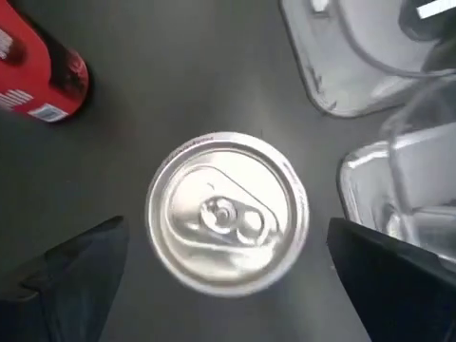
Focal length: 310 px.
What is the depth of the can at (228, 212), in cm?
11.9
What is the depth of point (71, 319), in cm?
6.8
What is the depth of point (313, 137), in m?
0.227
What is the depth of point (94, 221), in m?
0.246
